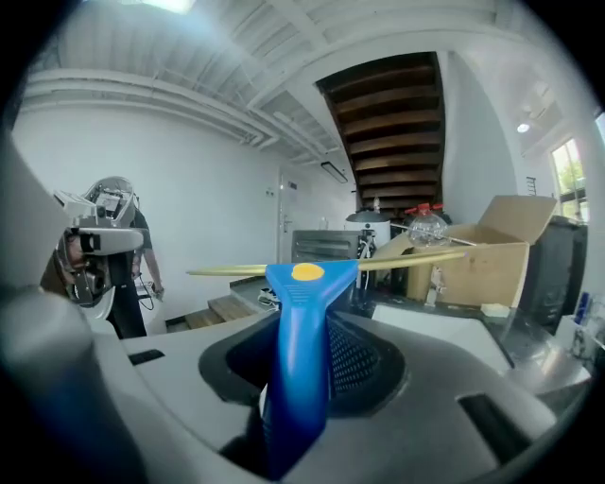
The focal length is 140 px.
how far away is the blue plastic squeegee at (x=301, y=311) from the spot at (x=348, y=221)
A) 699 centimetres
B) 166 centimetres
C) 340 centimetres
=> B
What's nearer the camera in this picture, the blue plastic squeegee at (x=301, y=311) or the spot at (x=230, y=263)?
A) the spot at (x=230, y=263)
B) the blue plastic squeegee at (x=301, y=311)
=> B
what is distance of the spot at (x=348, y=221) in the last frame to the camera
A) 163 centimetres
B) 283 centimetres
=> A
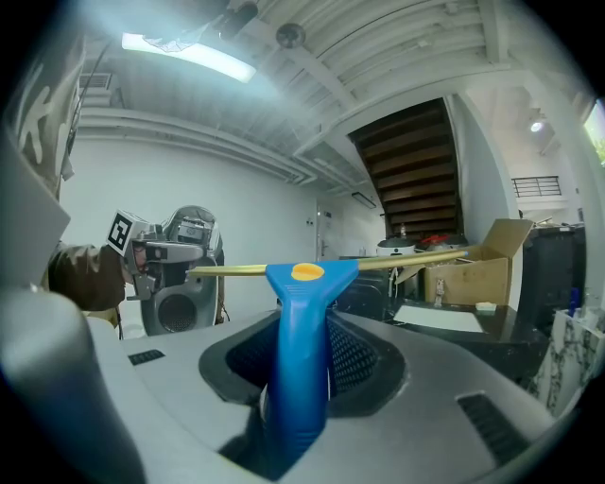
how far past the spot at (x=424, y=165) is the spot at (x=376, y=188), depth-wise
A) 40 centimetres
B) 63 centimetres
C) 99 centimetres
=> B
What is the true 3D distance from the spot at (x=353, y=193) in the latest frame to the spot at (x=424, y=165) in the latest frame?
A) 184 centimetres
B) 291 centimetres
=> A
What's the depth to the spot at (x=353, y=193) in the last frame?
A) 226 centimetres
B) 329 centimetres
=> B
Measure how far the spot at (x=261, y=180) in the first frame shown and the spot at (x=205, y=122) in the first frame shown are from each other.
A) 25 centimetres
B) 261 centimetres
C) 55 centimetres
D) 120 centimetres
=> D
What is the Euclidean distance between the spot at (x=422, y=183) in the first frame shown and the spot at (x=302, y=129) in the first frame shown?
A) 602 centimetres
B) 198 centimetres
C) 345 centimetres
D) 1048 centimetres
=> B
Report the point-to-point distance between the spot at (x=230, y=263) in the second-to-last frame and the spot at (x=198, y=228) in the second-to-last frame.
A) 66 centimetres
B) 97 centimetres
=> A
